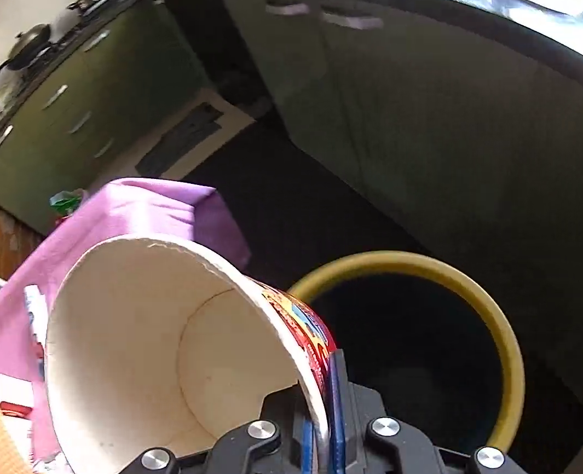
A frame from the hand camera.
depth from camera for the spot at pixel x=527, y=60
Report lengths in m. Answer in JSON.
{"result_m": 0.279}

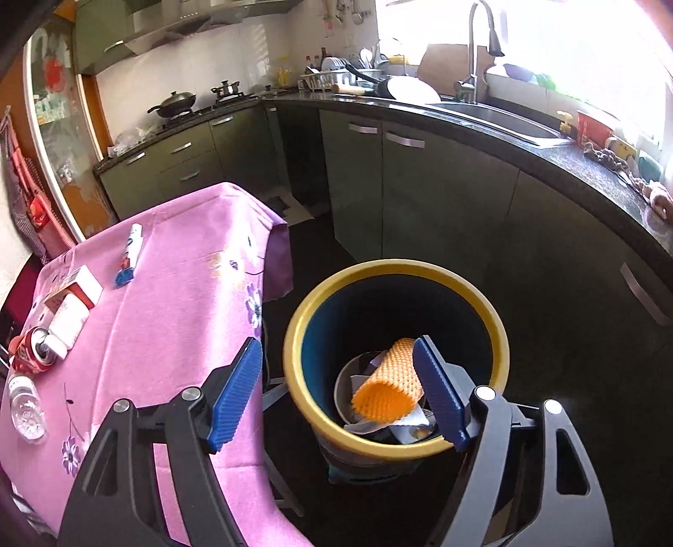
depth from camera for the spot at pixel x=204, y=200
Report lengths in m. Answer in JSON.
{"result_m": 0.382}

